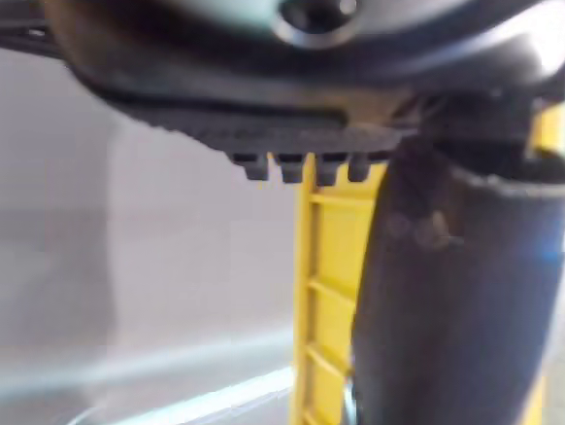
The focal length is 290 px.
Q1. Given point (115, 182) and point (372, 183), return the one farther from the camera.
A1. point (115, 182)

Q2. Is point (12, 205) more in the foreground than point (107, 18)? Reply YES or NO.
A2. NO

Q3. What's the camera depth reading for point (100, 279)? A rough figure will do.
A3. 537 mm

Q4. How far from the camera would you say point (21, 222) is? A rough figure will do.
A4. 489 mm

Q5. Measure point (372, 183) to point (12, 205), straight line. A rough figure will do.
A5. 579 mm

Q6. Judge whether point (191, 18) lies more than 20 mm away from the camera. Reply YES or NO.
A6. YES

